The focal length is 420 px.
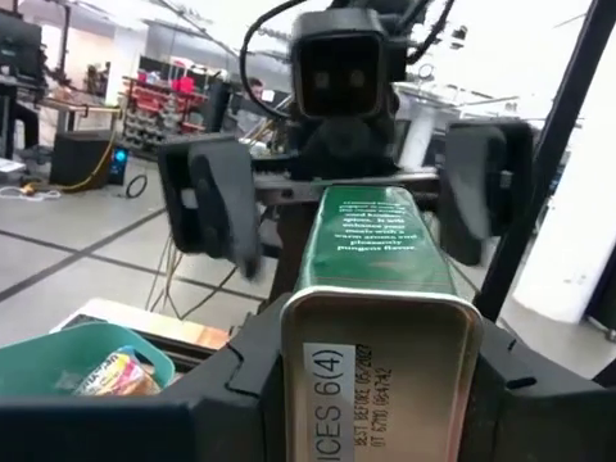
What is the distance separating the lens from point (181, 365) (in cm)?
77.7

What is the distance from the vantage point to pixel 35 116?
431.5 centimetres

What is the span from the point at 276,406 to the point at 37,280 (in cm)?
307.8

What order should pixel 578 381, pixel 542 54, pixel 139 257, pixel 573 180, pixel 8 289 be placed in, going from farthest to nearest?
pixel 542 54, pixel 573 180, pixel 139 257, pixel 8 289, pixel 578 381

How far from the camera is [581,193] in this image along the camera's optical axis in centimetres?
398.3

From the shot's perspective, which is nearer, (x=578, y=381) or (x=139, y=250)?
(x=578, y=381)

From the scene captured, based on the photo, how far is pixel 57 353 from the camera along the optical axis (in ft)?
1.99

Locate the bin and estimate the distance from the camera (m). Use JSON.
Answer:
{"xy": [17, 372], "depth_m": 0.562}

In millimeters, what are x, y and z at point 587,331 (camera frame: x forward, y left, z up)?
(4251, -2922, -1056)

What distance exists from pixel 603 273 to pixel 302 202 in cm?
520.7

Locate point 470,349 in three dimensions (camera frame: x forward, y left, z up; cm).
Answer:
(6.7, -2.7, -2.0)

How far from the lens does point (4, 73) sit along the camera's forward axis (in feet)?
13.41

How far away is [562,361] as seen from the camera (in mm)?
3403

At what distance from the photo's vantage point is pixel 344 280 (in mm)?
68

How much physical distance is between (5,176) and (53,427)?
5.02 metres

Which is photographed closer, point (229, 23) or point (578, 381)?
point (578, 381)

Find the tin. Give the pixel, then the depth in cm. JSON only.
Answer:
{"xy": [372, 277], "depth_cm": 6.9}

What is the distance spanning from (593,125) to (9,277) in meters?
4.85

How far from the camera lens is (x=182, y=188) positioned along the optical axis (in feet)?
0.68
